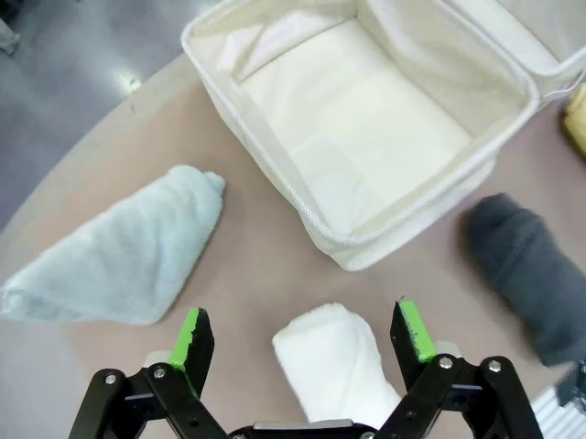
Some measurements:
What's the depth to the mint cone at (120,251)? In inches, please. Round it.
The depth is 11 inches.
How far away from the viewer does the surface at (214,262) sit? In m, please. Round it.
Somewhere near 0.36 meters.
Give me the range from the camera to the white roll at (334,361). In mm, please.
258 millimeters from the camera.
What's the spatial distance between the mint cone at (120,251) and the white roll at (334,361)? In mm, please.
Approximately 211 millimeters.
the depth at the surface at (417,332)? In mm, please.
I'd say 111 millimeters.
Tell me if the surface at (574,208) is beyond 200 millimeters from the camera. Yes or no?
yes
